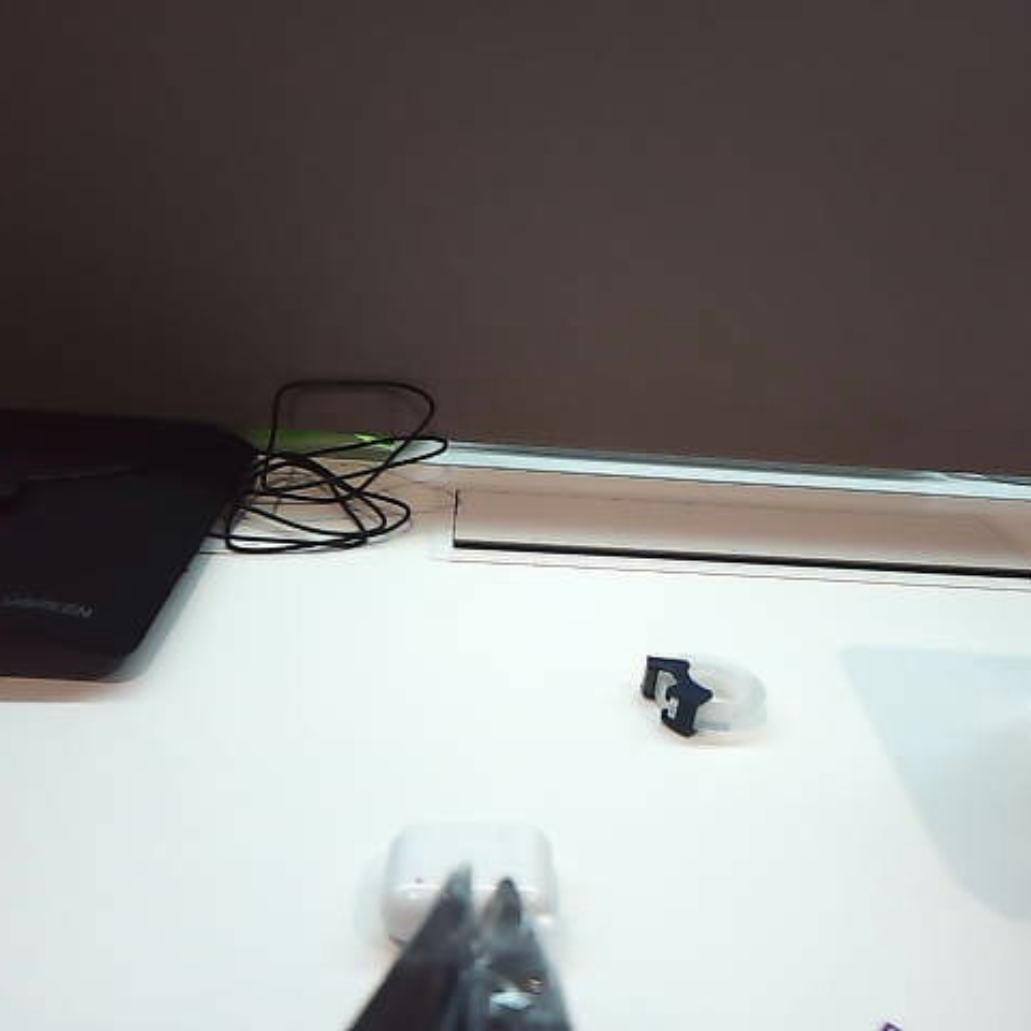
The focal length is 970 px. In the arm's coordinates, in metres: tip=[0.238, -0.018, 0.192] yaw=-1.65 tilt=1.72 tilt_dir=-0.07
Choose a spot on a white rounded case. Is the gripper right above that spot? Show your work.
White rounded case: pixel (469, 849)
Where the gripper would land: below the image
Offset right in the image: about -0.016 m
Offset up in the image: about 0.188 m
Image right, in the arm's axes = (cos(yaw), sin(yaw)) = (cos(-1.65), sin(-1.65)) = (-0.079, -0.997)
Image up, in the arm's axes = (-sin(yaw), cos(yaw)) = (0.997, -0.079)
Move = offset right * image right + offset up * image up = -0.016 * (-0.079, -0.997) + 0.188 * (0.997, -0.079) = (0.189, 0.001) m
New position = tip + move = (0.238, -0.018) + (0.189, 0.001) = (0.427, -0.017) m
Length of the move = sqrt(0.189^2 + 0.001^2) = 0.189 m
Lined up (within 0.02 m)? 0.189 >= 0.02, so no
